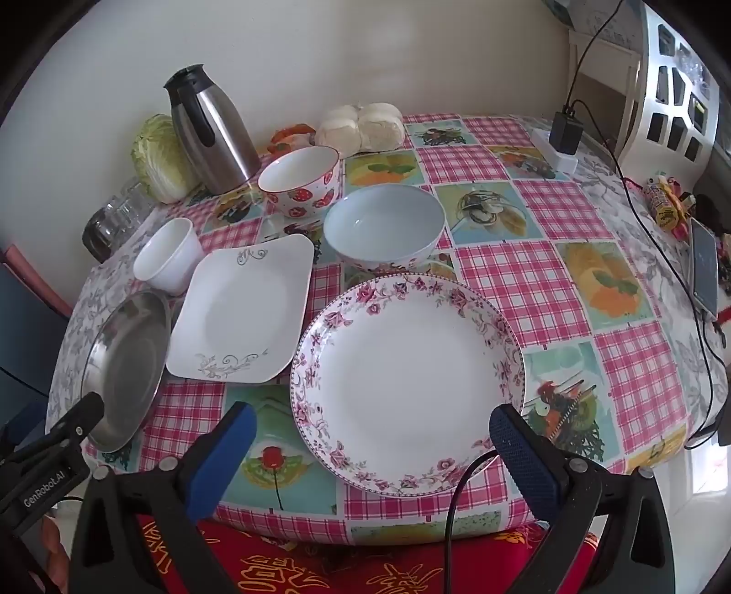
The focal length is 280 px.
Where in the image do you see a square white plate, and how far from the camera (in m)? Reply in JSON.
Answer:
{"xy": [242, 309], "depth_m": 0.286}

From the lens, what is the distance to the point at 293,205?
320 millimetres

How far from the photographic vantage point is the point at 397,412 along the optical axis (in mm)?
212

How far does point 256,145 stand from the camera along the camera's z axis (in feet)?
1.807

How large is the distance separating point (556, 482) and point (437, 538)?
0.529 ft

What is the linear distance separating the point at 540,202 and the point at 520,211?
45 mm

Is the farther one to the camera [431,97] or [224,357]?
[431,97]

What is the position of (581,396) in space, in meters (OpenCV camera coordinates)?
(0.186, 0.066, 0.190)

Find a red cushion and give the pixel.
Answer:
(320,567)

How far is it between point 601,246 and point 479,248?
0.584 ft

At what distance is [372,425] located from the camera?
0.210 m

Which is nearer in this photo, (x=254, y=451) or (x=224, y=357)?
(x=254, y=451)

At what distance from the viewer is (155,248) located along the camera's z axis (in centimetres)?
32.8

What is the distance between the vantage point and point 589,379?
195mm

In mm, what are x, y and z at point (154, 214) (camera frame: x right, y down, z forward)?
(-519, -259, 489)

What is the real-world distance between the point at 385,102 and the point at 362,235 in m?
0.465

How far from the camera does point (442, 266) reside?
280 mm

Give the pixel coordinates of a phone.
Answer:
(704, 265)

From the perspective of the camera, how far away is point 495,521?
0.156 m

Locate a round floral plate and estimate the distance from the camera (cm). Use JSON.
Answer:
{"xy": [409, 382], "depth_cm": 22.3}

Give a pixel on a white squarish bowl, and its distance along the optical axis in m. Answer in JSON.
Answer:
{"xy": [169, 261], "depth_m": 0.278}

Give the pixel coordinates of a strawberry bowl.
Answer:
(302, 181)
